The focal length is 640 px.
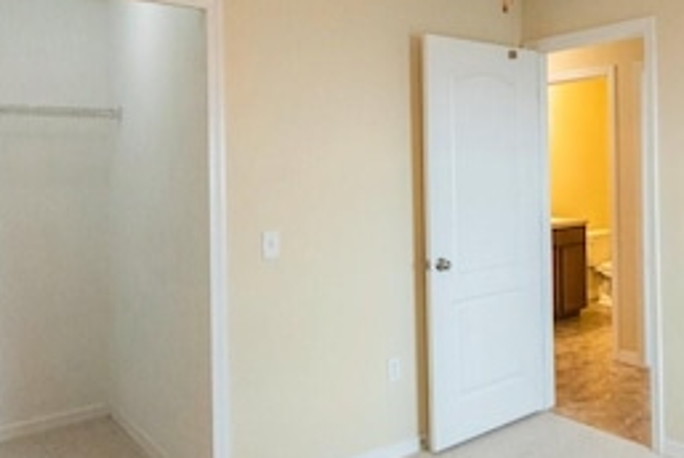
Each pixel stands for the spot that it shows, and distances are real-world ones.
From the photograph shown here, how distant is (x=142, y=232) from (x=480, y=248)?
5.65 ft

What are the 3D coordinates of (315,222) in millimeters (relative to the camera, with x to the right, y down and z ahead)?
(-79, -42, 3045)

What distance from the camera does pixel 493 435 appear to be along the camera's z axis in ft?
11.3

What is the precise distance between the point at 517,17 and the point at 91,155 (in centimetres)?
264

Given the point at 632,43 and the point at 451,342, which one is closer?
the point at 451,342

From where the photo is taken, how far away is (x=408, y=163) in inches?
128

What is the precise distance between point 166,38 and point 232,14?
1.93 feet

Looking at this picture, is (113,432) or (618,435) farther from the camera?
(113,432)

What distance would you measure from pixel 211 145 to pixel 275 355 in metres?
0.93

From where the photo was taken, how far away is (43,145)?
421cm

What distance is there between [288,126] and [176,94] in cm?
54

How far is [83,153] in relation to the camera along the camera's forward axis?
14.1 ft

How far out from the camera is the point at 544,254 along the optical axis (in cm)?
358

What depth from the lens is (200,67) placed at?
2839 millimetres

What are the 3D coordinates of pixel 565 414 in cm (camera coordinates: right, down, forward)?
(130, 107, 358)

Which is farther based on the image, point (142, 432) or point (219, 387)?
point (142, 432)

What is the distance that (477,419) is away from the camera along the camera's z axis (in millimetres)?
3397

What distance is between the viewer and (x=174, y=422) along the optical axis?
3.39 metres

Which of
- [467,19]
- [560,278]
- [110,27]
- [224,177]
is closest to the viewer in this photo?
[224,177]

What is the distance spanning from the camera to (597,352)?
4.64m

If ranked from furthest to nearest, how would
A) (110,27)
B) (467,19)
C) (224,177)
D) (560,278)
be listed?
(560,278)
(110,27)
(467,19)
(224,177)

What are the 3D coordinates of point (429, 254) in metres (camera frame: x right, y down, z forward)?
(0.46, 0.12, 3.20)

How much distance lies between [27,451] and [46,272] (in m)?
0.93
